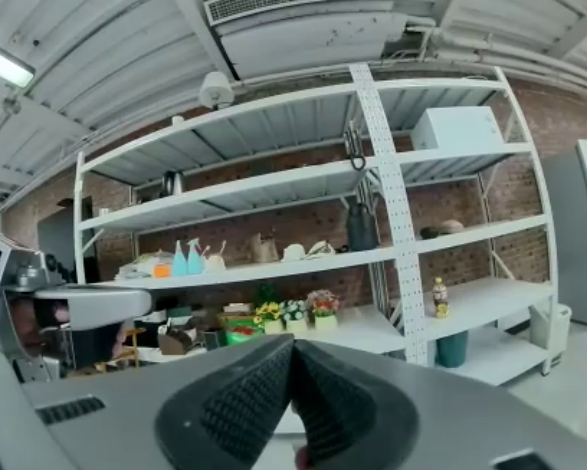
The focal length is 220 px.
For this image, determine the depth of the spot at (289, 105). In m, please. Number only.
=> 1.08
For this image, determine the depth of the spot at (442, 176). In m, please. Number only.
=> 1.42
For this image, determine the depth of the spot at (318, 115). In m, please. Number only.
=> 1.22
